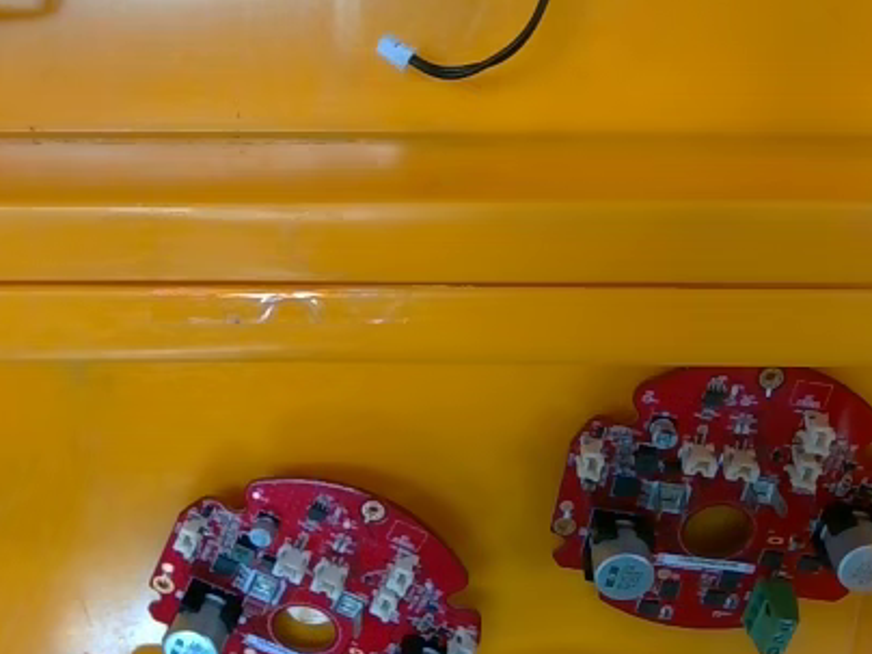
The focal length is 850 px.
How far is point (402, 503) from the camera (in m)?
0.240
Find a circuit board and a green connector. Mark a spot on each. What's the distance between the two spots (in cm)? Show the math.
Circuit board: pixel (717, 484), depth ≈ 22.4 cm
Green connector: pixel (771, 614), depth ≈ 23.4 cm
Offset in the image plane ≈ 4.2 cm
Depth offset = 23.4 − 22.4 = 1.0 cm
Total distance = √(offset in the image plane² + depth offset²) = √(4.2² + 1.0²) = 4.3 cm
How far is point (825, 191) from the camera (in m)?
0.159
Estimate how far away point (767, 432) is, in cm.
21.8
